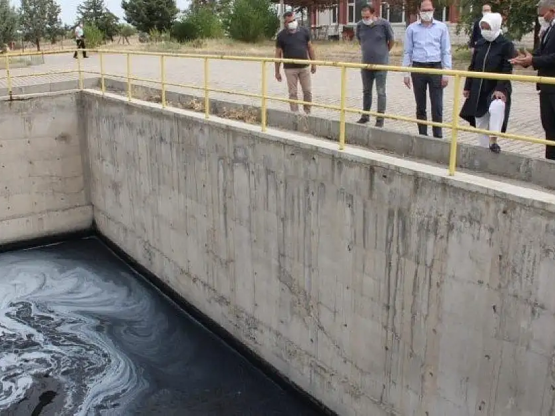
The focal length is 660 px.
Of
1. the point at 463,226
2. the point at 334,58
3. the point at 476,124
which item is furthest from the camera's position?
the point at 334,58

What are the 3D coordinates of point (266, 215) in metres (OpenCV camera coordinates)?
(-0.14, 0.10, 8.26)

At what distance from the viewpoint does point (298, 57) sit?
963cm

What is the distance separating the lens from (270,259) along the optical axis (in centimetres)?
834

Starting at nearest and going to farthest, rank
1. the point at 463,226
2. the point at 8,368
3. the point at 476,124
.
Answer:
the point at 463,226, the point at 476,124, the point at 8,368

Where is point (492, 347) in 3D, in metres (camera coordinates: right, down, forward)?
(1.78, 1.15, 5.54)

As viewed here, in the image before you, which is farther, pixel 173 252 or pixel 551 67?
pixel 173 252

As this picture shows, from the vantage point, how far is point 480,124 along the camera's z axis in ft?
21.9

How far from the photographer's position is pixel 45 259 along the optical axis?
1353 cm

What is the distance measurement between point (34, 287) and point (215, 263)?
15.0 feet

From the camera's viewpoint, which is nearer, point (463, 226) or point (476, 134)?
point (463, 226)

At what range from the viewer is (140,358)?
32.4 ft

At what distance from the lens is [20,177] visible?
1368 cm

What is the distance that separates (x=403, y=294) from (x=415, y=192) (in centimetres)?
101

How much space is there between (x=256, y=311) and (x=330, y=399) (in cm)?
172

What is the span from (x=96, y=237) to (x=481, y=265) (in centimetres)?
1069

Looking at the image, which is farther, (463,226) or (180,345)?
(180,345)

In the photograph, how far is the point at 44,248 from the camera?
46.3 feet

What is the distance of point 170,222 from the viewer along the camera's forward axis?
1085 centimetres

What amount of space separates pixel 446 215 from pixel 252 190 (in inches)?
128

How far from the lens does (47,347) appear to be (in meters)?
10.1

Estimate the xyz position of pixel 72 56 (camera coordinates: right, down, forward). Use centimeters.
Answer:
(-833, -617, 2636)

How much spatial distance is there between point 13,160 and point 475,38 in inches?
380
